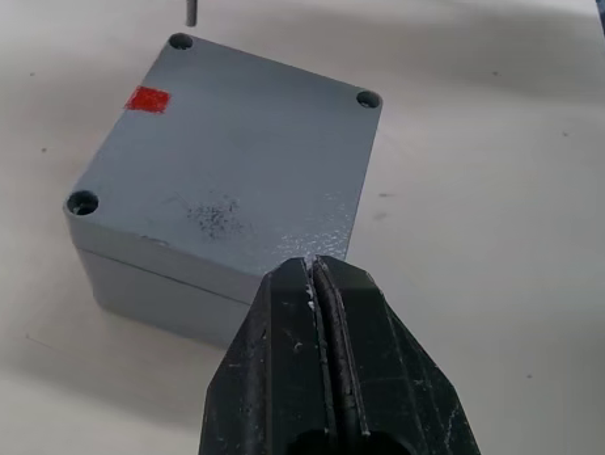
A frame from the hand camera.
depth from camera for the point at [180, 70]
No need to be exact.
15 cm.
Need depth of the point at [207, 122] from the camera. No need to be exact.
14 cm.
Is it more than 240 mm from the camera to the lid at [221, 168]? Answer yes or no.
No.
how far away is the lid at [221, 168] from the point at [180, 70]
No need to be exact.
4 cm.
